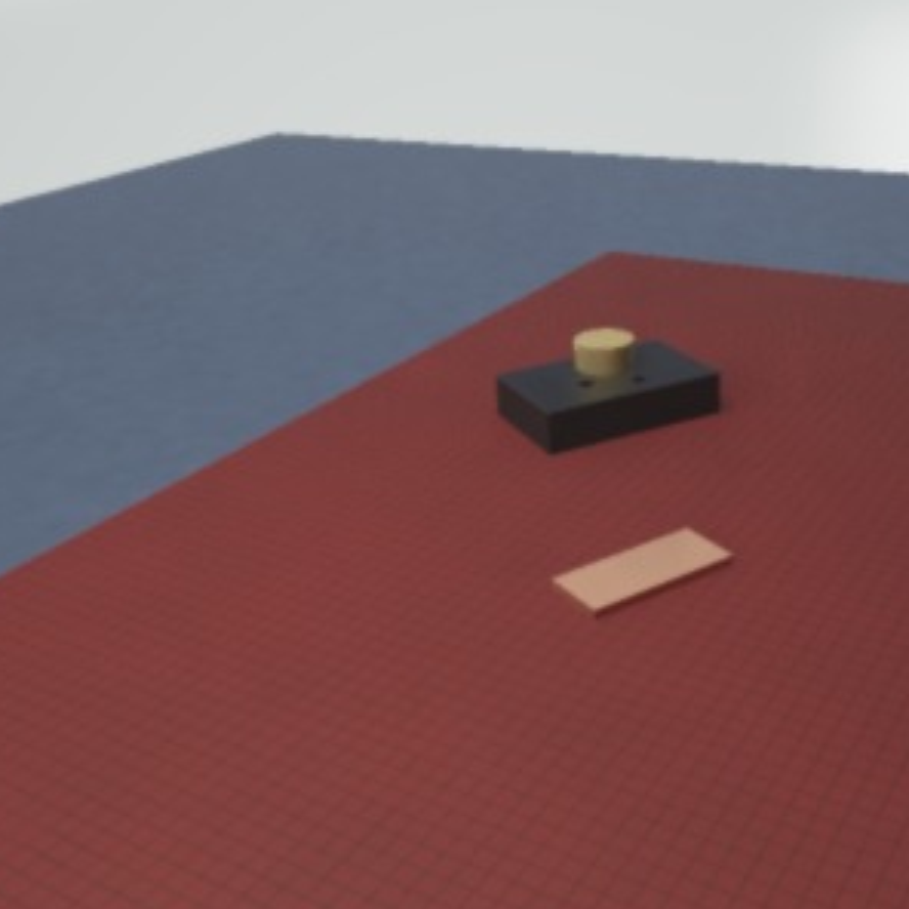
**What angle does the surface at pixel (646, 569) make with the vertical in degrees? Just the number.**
89

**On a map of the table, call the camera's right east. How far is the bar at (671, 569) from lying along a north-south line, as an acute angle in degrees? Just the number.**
63

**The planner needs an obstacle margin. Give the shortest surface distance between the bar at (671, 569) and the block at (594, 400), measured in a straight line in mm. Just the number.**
108

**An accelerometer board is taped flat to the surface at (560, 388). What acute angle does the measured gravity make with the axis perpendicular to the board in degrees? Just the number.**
0

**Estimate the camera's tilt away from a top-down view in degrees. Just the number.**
66

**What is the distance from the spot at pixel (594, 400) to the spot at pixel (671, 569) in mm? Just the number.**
142

